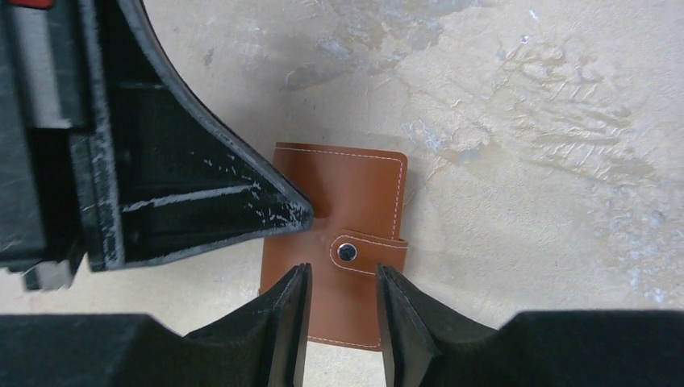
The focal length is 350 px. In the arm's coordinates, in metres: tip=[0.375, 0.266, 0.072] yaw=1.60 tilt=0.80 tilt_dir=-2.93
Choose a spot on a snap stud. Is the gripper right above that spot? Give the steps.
Snap stud: at (347, 252)
Where the gripper would land: (355, 248)
Gap right in the picture ≈ -0.004 m
Gap up in the picture ≈ -0.002 m
Picture right, in the arm's axes = (cos(yaw), sin(yaw)) = (cos(1.60), sin(1.60)) = (-0.029, 1.000)
Picture up, in the arm's axes = (-sin(yaw), cos(yaw)) = (-1.000, -0.029)
Move = gap right × picture right + gap up × picture up = -0.004 × (-0.029, 1.000) + (-0.002) × (-1.000, -0.029) = (0.002, -0.004) m
Goal = tip + move = (0.375, 0.266) + (0.002, -0.004) = (0.377, 0.262) m
Length of the move = √(0.002² + (-0.004)²) = 0.004 m
Lined up (within 0.02 m)? 0.004 < 0.02, so yes
